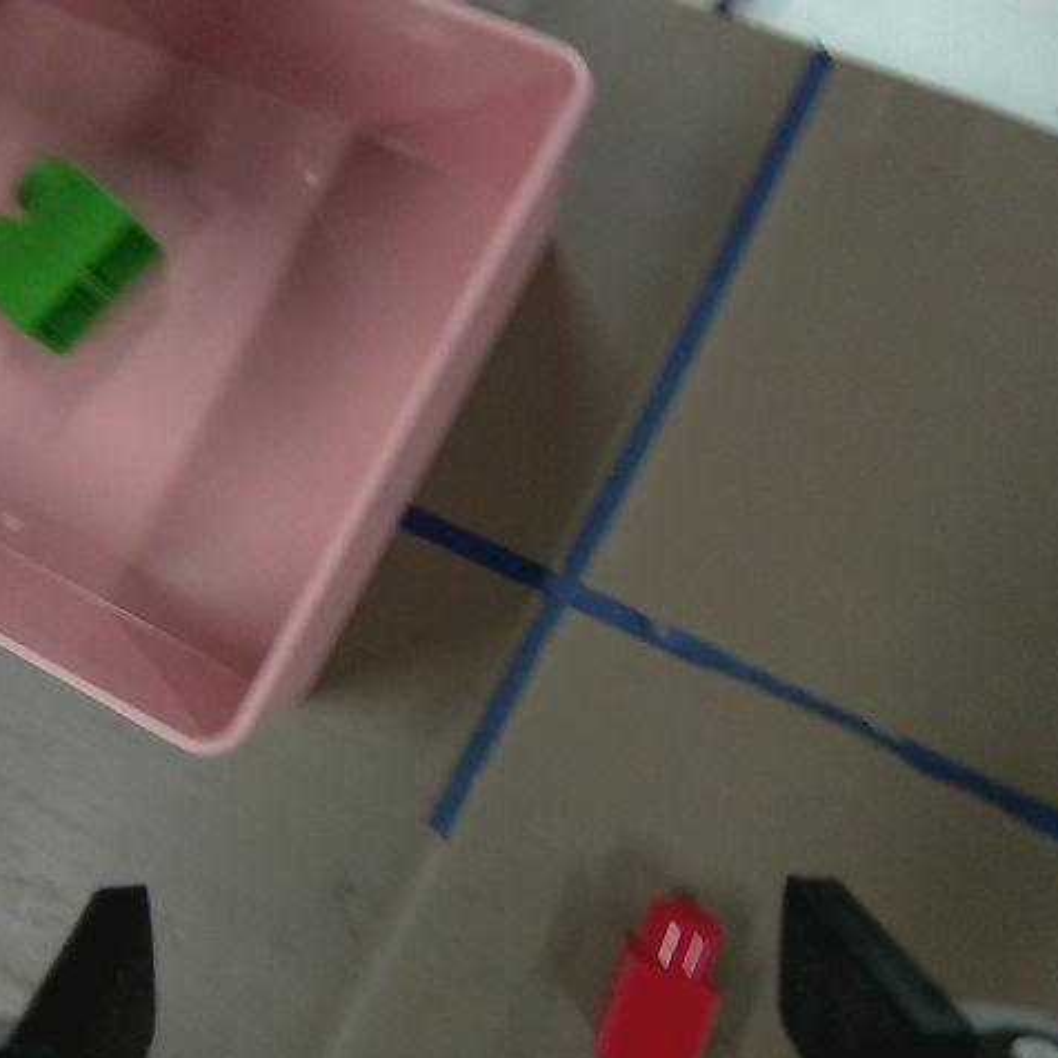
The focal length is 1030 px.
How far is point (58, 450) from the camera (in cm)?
43.1
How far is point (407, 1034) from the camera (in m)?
0.384
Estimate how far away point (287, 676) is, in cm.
33.0
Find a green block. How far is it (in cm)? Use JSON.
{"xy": [56, 265], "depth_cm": 40.3}
